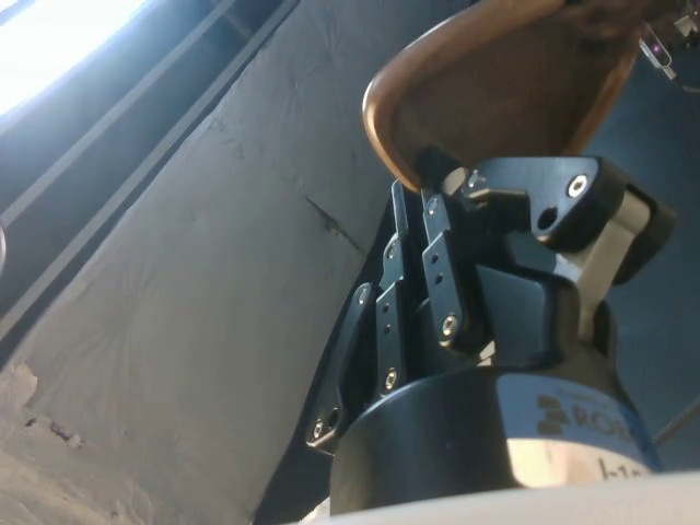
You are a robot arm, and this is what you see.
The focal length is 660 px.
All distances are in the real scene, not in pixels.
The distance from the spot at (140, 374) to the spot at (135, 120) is 0.77m.
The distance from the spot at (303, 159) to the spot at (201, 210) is 0.57m.
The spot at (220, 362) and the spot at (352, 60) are 1.64m apart.
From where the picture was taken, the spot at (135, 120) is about 2.00m away.
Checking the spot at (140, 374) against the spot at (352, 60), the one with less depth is the spot at (140, 374).
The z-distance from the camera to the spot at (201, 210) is 2.06m.
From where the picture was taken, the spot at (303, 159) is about 2.49m away.
